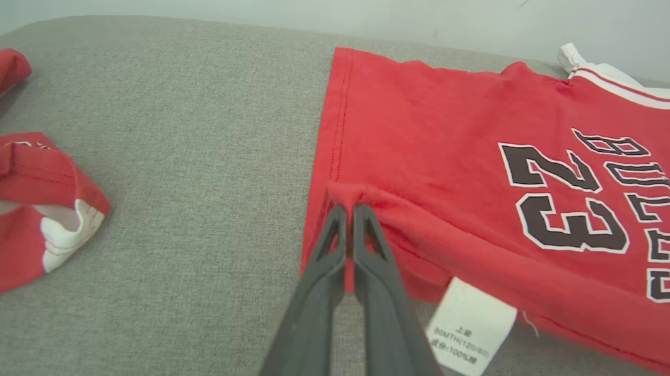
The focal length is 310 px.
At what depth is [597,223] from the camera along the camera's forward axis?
19.8 centimetres

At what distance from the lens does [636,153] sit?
24.4cm

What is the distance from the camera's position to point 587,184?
0.217m

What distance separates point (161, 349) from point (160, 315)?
0.62 inches

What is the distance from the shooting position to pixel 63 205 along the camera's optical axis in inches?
6.22

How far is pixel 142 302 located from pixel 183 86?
16.4cm

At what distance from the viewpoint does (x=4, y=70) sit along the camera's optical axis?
213 millimetres

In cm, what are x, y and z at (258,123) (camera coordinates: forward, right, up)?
(22.5, -5.5, 4.7)

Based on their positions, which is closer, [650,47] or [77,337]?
[77,337]

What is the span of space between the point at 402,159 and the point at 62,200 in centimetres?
19.6

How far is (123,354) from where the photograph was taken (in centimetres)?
14.4

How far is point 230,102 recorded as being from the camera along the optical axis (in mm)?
235

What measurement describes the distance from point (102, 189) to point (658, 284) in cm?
35.0

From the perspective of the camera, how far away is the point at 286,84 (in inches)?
9.97

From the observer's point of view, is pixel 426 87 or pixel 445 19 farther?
pixel 445 19

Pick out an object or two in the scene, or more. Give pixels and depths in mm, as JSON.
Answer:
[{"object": "white care label", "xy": [467, 329], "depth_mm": 107}]

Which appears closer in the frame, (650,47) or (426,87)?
(426,87)

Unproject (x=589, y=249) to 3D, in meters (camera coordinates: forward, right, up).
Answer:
(0.188, 0.162, -0.040)
